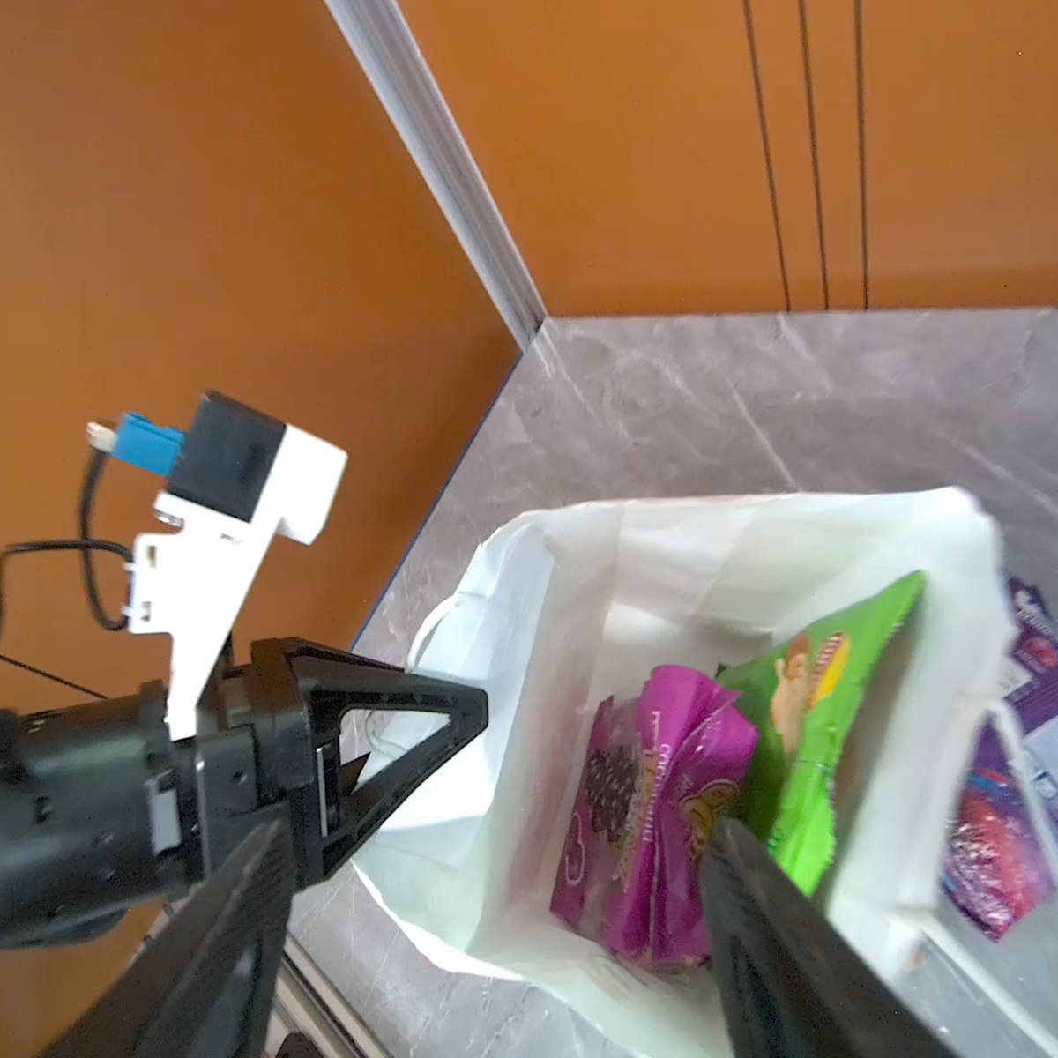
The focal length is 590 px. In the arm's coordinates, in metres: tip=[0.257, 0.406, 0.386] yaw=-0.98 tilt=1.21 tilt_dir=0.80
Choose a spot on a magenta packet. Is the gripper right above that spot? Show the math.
Magenta packet: at (640, 825)
Where the gripper would land: (796, 977)
Offset right in the picture: about -0.036 m
Offset up in the picture: about 0.051 m
Picture right, in the arm's axes = (cos(yaw), sin(yaw)) = (cos(-0.98), sin(-0.98)) = (0.557, -0.830)
Picture up, in the arm's axes = (-sin(yaw), cos(yaw)) = (0.830, 0.557)
Move = offset right * picture right + offset up * picture up = -0.036 * (0.557, -0.830) + 0.051 * (0.830, 0.557) = (0.022, 0.058) m
New position = tip + move = (0.257, 0.406) + (0.022, 0.058) = (0.279, 0.464) m
Length of the move = sqrt(0.022^2 + 0.058^2) = 0.062 m
Lined up (within 0.02 m)? 0.062 >= 0.02, so no
